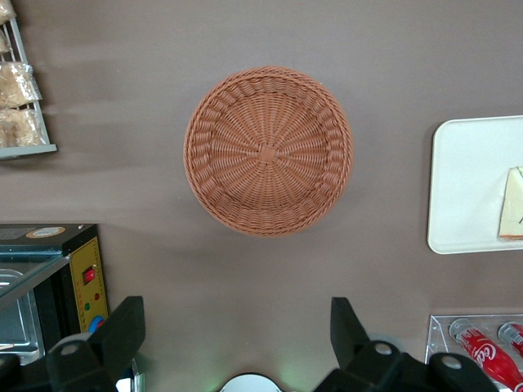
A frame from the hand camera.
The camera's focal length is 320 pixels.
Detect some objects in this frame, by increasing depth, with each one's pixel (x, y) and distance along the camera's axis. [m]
black yellow toaster oven: [52, 287]; 0.522 m
plastic-wrapped bread: [7, 129]; 0.547 m
gray rack: [14, 55]; 0.549 m
plastic-wrapped bread: [28, 127]; 0.551 m
round wicker basket: [268, 150]; 0.585 m
red cola bottle: [489, 356]; 0.600 m
white rectangular tray: [472, 159]; 0.601 m

